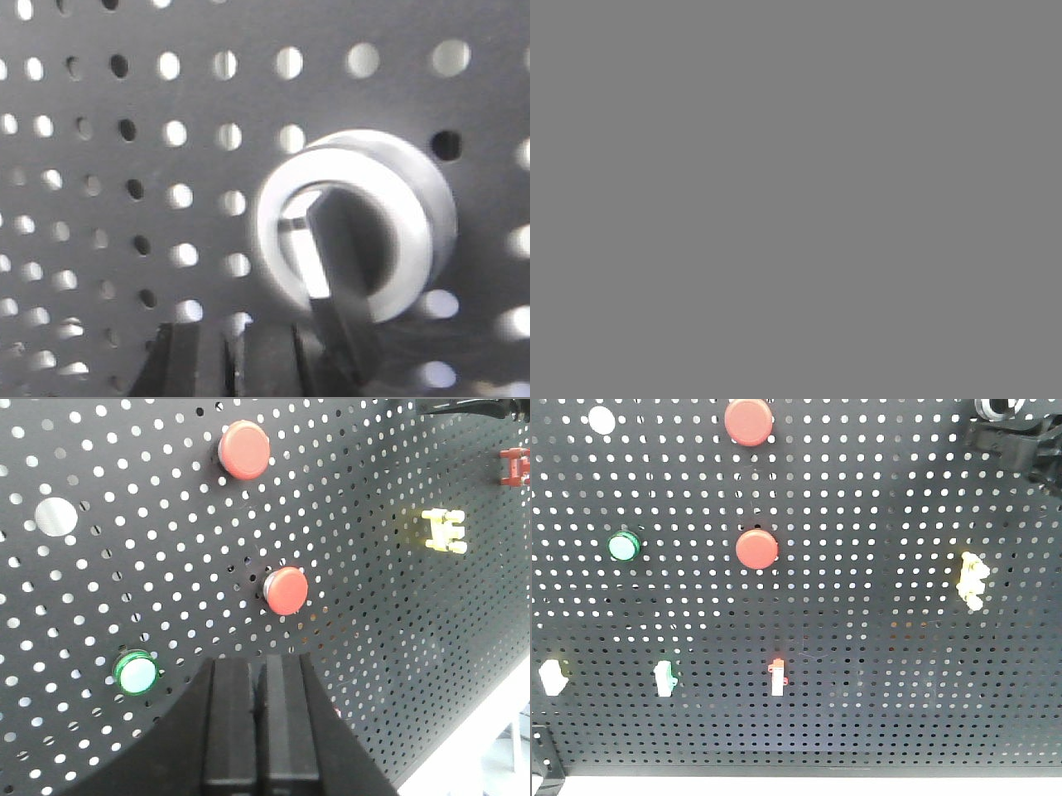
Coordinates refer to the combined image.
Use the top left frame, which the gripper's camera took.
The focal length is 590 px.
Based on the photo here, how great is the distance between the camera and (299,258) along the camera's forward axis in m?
0.109

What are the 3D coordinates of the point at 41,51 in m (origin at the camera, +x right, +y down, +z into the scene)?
(-0.061, -0.041, 0.162)

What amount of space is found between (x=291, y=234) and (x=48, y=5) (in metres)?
0.096

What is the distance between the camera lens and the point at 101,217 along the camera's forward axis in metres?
0.177

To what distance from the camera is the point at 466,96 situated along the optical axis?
0.118 metres

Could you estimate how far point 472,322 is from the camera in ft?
0.430

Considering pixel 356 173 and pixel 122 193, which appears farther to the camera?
pixel 122 193

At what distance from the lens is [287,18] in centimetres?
13.1

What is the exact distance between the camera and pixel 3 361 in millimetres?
204

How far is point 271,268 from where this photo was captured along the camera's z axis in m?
0.126

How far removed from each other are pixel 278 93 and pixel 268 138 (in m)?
0.011

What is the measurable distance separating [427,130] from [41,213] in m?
0.126

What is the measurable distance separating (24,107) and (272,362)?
0.393 ft

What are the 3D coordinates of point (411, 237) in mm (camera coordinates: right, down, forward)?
(27, 7, 110)

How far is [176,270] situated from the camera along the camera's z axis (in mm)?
162

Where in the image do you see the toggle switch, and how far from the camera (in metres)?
(352,222), 0.116 metres

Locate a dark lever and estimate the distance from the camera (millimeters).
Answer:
[338, 298], 110 millimeters

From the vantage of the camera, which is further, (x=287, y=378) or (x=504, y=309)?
(x=504, y=309)

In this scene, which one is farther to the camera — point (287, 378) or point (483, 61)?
point (483, 61)
